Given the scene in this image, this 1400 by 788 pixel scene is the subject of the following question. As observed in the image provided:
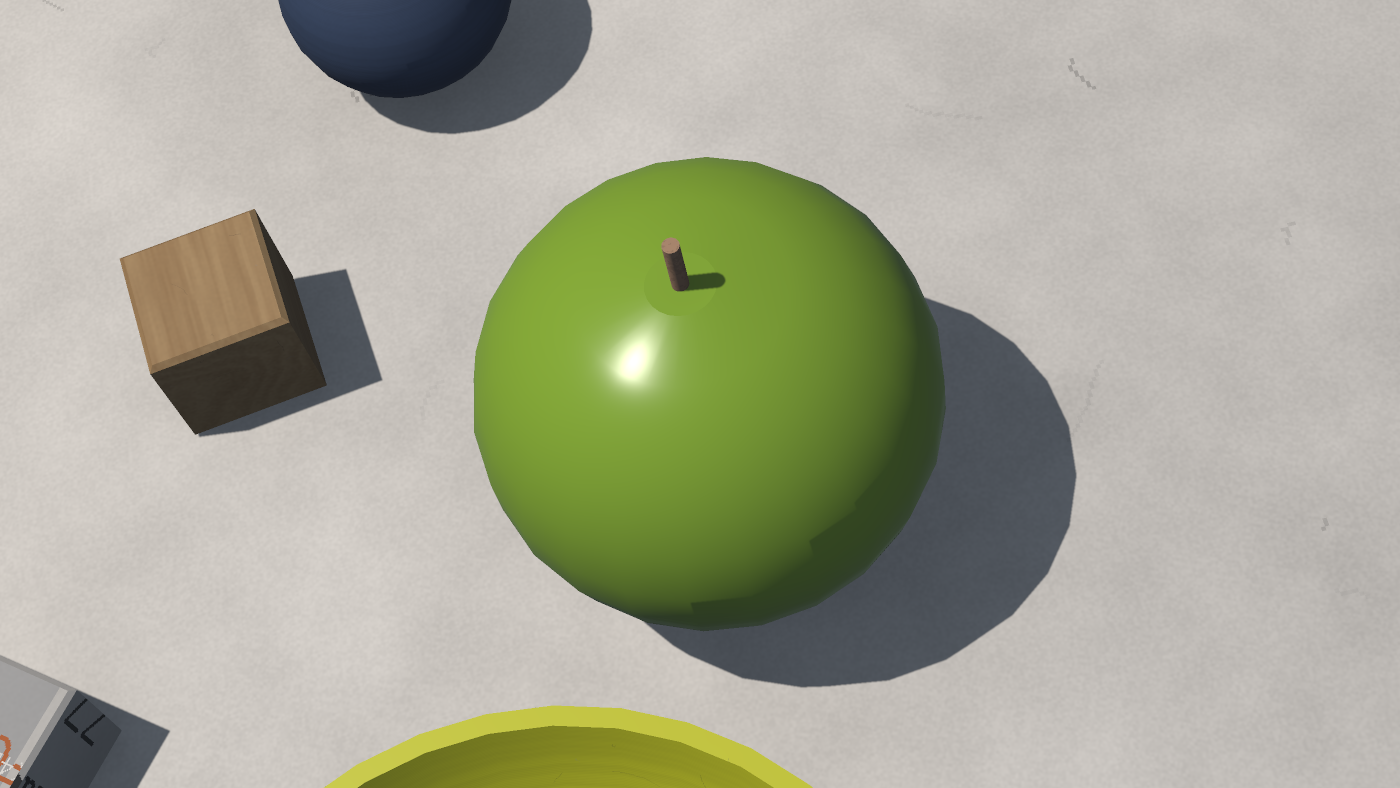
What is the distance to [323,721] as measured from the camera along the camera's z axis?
0.34 m

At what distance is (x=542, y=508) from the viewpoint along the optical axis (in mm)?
306

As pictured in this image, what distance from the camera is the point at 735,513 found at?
0.969 ft

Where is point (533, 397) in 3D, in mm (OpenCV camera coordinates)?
(-23, 0, 302)

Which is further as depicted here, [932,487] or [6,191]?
[6,191]

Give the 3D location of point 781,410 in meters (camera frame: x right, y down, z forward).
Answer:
(0.011, 0.002, 0.293)

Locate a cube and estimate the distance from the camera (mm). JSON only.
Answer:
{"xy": [222, 322], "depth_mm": 354}

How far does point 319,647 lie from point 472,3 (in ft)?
0.37

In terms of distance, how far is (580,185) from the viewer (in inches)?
15.24

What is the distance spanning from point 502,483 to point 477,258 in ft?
0.26

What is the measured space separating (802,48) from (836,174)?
0.03m

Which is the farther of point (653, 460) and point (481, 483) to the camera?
point (481, 483)

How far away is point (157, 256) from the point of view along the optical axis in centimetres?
36.2

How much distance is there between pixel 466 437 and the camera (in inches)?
14.41

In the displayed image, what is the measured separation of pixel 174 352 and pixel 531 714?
94 mm

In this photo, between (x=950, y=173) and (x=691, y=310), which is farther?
(x=950, y=173)

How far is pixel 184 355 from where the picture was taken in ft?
1.16

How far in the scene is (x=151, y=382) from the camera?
0.38 metres
